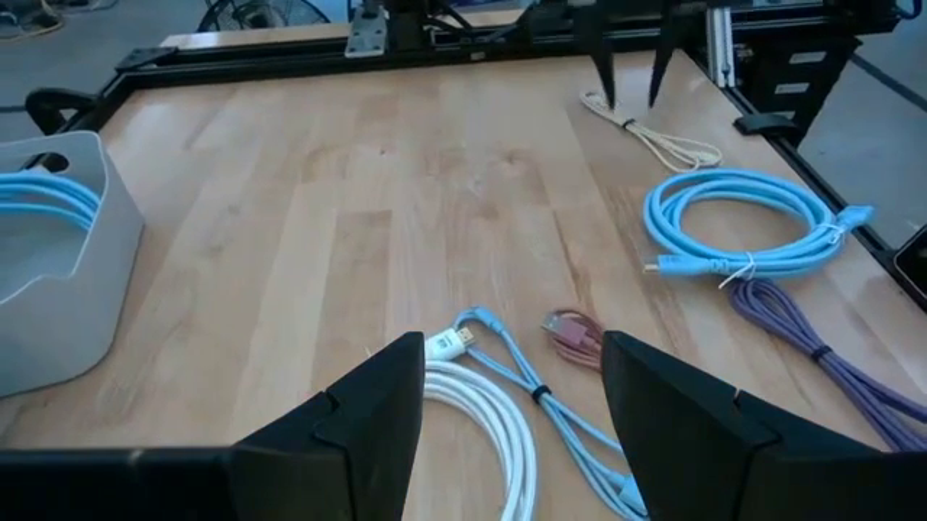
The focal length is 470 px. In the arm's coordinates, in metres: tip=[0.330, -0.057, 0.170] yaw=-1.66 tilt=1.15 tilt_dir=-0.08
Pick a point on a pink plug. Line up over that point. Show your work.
Pink plug: at (574, 332)
Spot straight below the gripper: below the picture
Error right in the picture ≈ 0.055 m
Error up in the picture ≈ 0.127 m
Picture right, in the arm's axes = (cos(yaw), sin(yaw)) = (cos(-1.66), sin(-1.66)) = (-0.089, -0.996)
Picture up, in the arm's axes = (-sin(yaw), cos(yaw)) = (0.996, -0.089)
Move = error right * picture right + error up * picture up = 0.055 * (-0.089, -0.996) + 0.127 * (0.996, -0.089) = (0.122, -0.066) m
Goal = tip + move = (0.330, -0.057) + (0.122, -0.066) = (0.452, -0.123) m
Distance to move = sqrt(0.122^2 + (-0.066)^2) = 0.139 m
Lined up already (within 0.02 m)? 0.139 >= 0.02, so no
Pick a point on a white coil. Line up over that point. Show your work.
White coil: at (485, 420)
Spot straight below the gripper: below the picture
Error right in the picture ≈ -0.005 m
Error up in the picture ≈ 0.065 m
Picture right, in the arm's axes = (cos(yaw), sin(yaw)) = (cos(-1.66), sin(-1.66)) = (-0.089, -0.996)
Picture up, in the arm's axes = (-sin(yaw), cos(yaw)) = (0.996, -0.089)
Move = error right * picture right + error up * picture up = -0.005 * (-0.089, -0.996) + 0.065 * (0.996, -0.089) = (0.065, -0.001) m
Goal = tip + move = (0.330, -0.057) + (0.065, -0.001) = (0.395, -0.058) m
Distance to move = sqrt(0.065^2 + (-0.001)^2) = 0.065 m
Lined up already (within 0.02 m)? 0.065 >= 0.02, so no
